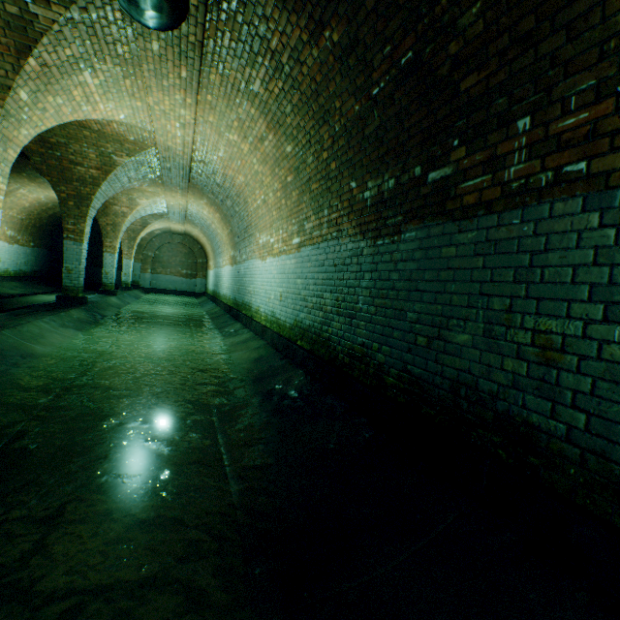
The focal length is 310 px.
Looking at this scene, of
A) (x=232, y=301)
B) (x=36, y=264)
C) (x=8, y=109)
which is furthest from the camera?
(x=36, y=264)

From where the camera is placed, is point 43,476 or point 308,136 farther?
point 308,136

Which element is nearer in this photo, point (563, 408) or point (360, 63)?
point (563, 408)

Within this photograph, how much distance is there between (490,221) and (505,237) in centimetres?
17

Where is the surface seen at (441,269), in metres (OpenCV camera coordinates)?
(1.05, -0.32, 2.48)

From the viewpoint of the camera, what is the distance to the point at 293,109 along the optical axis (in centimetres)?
442

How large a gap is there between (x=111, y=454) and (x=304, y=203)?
4281 mm

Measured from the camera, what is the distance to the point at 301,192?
5.27m

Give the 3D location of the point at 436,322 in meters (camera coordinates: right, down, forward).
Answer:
(1.02, 0.10, 2.49)

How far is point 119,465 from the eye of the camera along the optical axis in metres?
2.60

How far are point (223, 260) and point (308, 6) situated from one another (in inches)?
501

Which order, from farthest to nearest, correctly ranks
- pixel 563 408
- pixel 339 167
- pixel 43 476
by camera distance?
pixel 339 167 > pixel 43 476 > pixel 563 408

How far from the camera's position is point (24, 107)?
14.8ft

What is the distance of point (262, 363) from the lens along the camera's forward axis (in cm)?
532

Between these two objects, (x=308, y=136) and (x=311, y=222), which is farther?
(x=311, y=222)

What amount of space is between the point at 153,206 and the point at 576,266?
15804 millimetres

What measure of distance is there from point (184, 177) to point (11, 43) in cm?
599

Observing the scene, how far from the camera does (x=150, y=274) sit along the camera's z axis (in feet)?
75.4

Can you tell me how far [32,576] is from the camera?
160 cm

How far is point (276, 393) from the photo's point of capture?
13.3 feet

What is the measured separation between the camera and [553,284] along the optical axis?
5.67ft

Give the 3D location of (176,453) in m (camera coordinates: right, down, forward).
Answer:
(-1.23, 1.33, 2.86)

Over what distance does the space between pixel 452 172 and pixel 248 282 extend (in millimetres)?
7594
